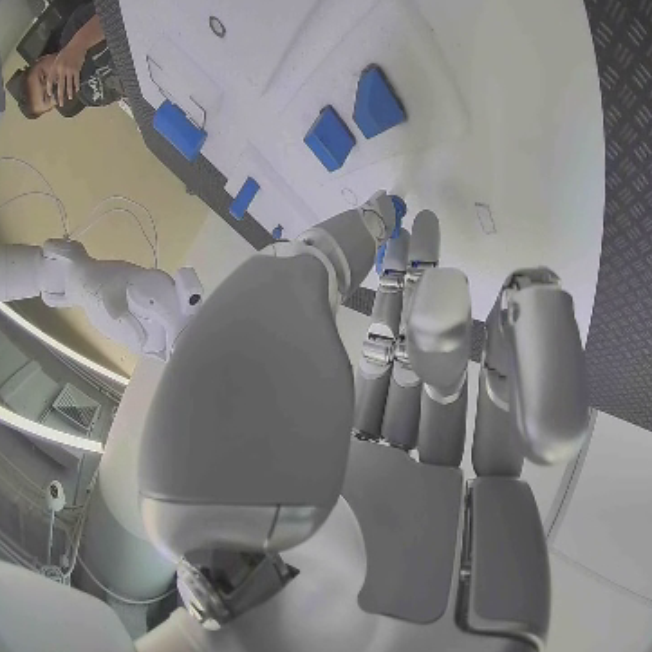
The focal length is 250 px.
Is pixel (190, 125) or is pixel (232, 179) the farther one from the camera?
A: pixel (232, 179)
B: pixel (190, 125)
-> A
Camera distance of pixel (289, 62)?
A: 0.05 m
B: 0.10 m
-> B
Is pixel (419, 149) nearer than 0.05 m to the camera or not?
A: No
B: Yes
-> A
